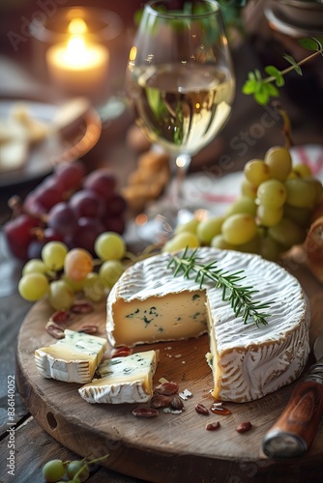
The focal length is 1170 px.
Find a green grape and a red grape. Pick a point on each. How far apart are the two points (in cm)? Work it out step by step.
Green grape: pixel (287, 233), depth ≈ 72.8 cm
Red grape: pixel (20, 235), depth ≈ 77.4 cm
Gap in the image plane ≈ 17.2 cm
Depth gap = 77.4 - 72.8 = 4.6 cm
Straight-line distance = √(gap in the image plane² + depth gap²) = √(17.2² + 4.6²) = 17.8 cm
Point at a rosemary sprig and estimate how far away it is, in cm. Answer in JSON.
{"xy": [224, 284], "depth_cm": 66.2}
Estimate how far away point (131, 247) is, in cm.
79.8
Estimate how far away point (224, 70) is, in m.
0.78
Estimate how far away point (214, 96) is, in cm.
75.1
